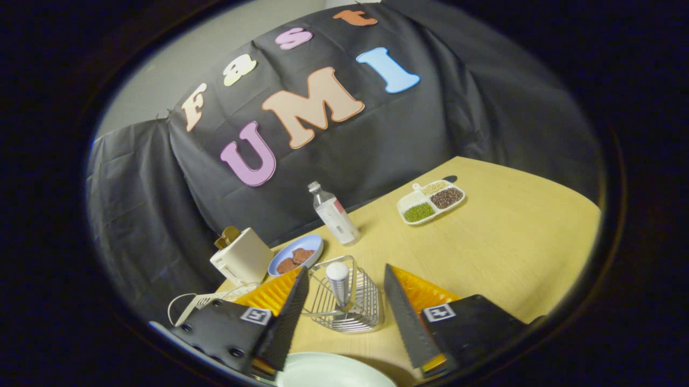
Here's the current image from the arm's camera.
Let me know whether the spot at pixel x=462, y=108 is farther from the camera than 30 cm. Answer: Yes
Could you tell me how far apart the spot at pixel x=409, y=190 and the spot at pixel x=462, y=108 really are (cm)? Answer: ~49.9 cm
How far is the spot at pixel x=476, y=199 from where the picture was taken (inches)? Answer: ~13.3 in
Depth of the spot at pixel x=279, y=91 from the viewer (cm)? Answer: ~62.2 cm
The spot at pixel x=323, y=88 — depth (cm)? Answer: ~61.0 cm
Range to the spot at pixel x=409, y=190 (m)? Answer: ~0.562 m
